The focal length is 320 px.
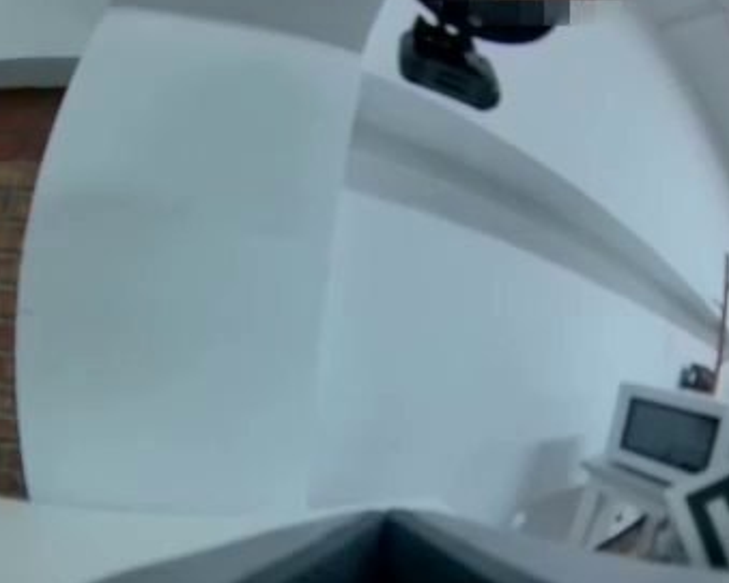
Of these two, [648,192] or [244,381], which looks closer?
[244,381]

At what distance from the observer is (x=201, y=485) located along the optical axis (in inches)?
14.35

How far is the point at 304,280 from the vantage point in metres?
0.432

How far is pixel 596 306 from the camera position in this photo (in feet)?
3.286

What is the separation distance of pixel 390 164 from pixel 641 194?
905 mm

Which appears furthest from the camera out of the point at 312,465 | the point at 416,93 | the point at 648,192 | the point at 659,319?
the point at 659,319

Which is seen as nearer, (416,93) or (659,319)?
(416,93)

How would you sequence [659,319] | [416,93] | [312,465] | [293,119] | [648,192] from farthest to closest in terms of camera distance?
[659,319] → [648,192] → [312,465] → [416,93] → [293,119]

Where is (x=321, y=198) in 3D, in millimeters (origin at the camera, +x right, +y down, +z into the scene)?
(-59, -127, 445)

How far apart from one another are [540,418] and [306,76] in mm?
1042

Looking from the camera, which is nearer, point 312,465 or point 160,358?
point 160,358

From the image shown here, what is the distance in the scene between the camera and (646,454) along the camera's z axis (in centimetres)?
62.2

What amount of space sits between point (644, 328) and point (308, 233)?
155.8 cm

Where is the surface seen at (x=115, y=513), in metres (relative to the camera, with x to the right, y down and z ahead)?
(-0.346, 0.282, 0.315)

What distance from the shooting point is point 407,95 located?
553 mm

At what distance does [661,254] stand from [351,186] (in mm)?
1163

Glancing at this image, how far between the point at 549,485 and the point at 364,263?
100.7 centimetres

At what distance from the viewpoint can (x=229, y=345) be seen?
39.3cm

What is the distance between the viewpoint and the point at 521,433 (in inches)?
33.14

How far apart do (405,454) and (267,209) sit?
59.6 centimetres

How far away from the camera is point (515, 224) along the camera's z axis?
833 millimetres

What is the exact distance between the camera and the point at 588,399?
98.9 centimetres

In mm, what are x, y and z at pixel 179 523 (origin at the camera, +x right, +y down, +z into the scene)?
(-260, 305, 341)
